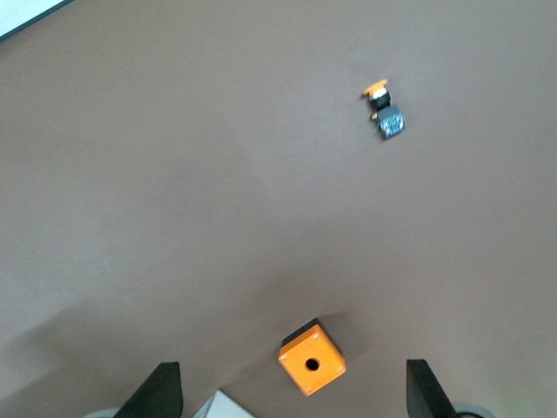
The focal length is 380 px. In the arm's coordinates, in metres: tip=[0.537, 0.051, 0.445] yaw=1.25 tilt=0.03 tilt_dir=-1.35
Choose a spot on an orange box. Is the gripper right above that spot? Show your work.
Orange box: at (311, 359)
Spot straight below the gripper: (316, 228)
Offset right in the picture: about -0.010 m
Offset up in the picture: about -0.195 m
Picture right, in the arm's axes = (cos(yaw), sin(yaw)) = (cos(1.25), sin(1.25)) = (0.315, 0.949)
Picture up, in the arm's axes = (-sin(yaw), cos(yaw)) = (-0.949, 0.315)
Move = offset right * picture right + offset up * picture up = -0.010 * (0.315, 0.949) + (-0.195) * (-0.949, 0.315) = (0.182, -0.071) m
Goal = tip + move = (0.537, 0.051) + (0.182, -0.071) = (0.719, -0.020) m
Distance to move = sqrt(0.182^2 + (-0.071)^2) = 0.195 m
Lined up (within 0.02 m)? 0.195 >= 0.02, so no
